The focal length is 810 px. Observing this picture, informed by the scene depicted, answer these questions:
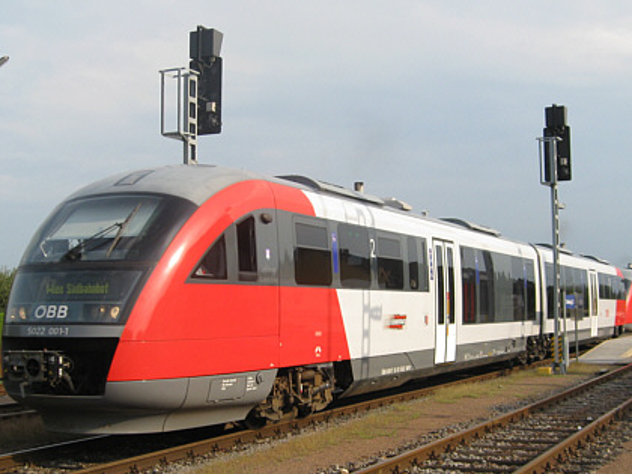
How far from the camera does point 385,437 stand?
11.1 m

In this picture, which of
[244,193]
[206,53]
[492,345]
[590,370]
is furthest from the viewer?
[590,370]

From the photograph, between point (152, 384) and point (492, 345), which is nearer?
point (152, 384)

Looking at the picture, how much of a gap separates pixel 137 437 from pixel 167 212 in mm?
3665

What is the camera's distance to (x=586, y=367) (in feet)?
77.3

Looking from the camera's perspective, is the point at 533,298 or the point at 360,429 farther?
the point at 533,298

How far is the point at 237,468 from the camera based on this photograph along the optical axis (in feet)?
29.5

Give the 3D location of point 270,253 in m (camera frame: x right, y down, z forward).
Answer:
(-0.59, 0.21, 10.42)

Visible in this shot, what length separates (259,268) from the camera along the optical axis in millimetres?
10196

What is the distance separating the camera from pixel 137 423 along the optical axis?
9163 mm

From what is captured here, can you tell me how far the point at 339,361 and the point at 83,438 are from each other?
381cm

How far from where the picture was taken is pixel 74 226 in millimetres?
9773

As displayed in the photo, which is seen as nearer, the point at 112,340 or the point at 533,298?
the point at 112,340

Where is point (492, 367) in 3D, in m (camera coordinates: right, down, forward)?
(5.25, 3.89, 23.67)

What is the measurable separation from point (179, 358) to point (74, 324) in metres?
1.19

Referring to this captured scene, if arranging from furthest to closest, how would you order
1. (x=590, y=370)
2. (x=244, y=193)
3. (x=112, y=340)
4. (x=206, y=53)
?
1. (x=590, y=370)
2. (x=206, y=53)
3. (x=244, y=193)
4. (x=112, y=340)

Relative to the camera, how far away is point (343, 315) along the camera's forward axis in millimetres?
12026

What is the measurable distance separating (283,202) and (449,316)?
636cm

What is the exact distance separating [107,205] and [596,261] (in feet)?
94.1

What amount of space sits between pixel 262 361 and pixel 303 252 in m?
1.76

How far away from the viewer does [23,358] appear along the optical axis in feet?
30.0

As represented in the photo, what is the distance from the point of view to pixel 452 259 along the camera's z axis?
54.2 ft

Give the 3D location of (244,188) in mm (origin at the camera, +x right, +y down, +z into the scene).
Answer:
(-904, -610, 10297)
